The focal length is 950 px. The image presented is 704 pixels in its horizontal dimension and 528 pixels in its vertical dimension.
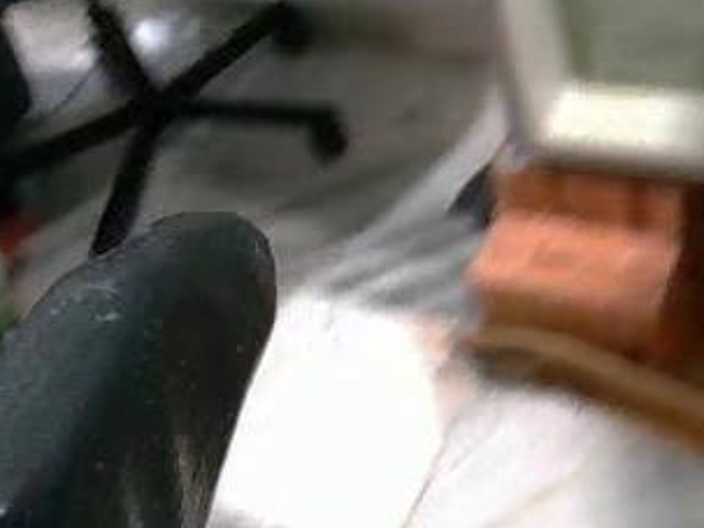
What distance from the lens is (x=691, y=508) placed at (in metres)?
0.837

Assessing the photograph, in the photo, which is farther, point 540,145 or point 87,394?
point 540,145

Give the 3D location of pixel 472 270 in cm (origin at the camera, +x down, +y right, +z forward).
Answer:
(0.7, 12.3, 95.1)

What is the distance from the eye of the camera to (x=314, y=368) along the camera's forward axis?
110.1 centimetres

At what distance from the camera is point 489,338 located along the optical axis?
3.211ft

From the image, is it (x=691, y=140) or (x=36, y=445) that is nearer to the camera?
(x=36, y=445)

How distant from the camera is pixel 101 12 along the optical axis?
1.306 meters

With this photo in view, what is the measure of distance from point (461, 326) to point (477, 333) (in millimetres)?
72

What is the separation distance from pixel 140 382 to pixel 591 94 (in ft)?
2.852

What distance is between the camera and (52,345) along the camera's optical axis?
0.232 feet

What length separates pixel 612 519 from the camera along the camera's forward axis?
0.858 m

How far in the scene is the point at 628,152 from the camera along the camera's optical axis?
83.7 centimetres

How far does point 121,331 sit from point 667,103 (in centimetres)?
84.9

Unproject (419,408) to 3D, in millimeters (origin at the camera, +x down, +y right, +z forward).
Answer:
(153, 74, 1014)

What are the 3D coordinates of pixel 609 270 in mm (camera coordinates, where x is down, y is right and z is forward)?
(8, 248, 884)

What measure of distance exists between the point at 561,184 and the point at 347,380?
331mm

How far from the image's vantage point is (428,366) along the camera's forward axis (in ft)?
3.437

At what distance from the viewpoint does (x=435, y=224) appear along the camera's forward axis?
119.5 centimetres

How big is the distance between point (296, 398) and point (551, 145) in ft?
1.358

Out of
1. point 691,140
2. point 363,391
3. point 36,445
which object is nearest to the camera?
point 36,445

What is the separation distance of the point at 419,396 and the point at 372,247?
24.7 cm

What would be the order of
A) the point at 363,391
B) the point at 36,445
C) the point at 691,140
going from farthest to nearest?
the point at 363,391 → the point at 691,140 → the point at 36,445
